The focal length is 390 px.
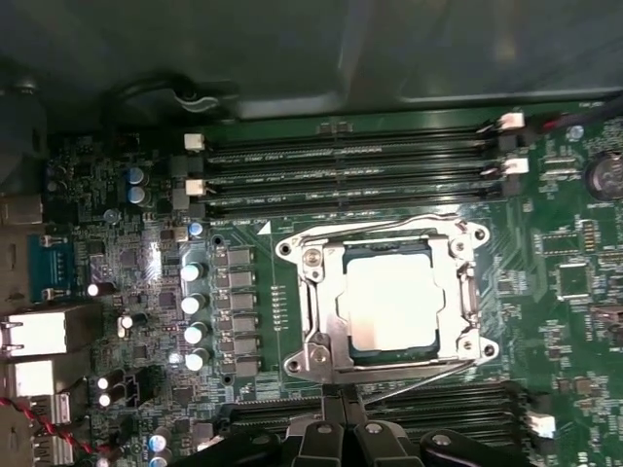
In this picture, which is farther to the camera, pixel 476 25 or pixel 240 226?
pixel 240 226

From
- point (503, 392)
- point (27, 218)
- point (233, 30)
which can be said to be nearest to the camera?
point (233, 30)

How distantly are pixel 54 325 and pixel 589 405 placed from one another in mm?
245

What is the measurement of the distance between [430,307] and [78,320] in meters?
0.16

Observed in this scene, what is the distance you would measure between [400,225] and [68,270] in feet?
0.52

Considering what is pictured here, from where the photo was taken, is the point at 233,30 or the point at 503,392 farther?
the point at 503,392

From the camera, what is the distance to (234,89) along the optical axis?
6.41 inches

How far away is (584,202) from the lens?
7.41 inches

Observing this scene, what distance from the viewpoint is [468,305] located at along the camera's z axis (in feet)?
0.59

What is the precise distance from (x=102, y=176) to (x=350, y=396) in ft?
0.50

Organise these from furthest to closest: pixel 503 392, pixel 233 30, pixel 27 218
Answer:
pixel 503 392
pixel 27 218
pixel 233 30

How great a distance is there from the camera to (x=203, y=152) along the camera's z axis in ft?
0.57

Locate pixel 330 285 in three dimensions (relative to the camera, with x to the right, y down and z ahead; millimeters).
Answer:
(9, 22, 178)

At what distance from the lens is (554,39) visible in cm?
13.2

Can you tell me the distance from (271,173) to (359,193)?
0.04 metres

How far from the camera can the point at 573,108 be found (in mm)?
190

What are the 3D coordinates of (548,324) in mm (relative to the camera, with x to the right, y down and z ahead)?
(116, 42, 186)

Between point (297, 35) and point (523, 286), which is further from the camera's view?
point (523, 286)

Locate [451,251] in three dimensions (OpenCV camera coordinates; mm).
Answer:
(65, 6, 180)

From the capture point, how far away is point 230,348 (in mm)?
181

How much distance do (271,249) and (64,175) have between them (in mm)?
106

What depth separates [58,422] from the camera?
0.17 m

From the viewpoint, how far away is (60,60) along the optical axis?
0.12 m
